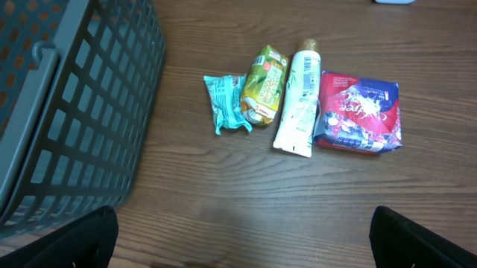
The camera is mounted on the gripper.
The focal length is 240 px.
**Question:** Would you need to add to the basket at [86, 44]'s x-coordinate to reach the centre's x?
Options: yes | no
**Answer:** yes

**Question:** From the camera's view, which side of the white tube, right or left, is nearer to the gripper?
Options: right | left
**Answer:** left

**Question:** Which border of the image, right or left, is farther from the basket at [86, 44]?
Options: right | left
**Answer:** right

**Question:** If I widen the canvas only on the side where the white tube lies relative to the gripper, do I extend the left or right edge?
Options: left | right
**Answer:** right

